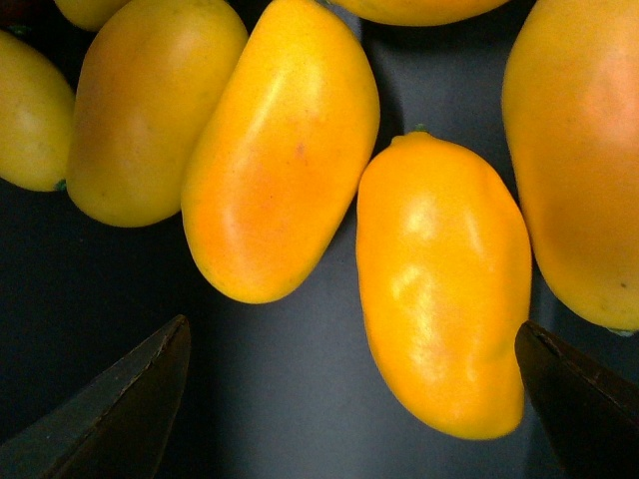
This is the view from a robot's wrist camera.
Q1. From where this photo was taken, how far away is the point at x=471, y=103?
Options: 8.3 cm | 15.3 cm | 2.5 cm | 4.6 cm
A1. 15.3 cm

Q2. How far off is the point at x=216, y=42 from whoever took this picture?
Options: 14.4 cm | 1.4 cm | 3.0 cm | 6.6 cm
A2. 14.4 cm

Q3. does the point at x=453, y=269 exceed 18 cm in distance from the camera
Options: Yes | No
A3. No

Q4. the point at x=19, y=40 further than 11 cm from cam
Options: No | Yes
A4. Yes

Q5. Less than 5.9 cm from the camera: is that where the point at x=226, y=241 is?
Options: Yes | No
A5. No

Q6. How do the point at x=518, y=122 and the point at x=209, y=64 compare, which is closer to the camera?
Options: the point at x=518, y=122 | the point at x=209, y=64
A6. the point at x=518, y=122

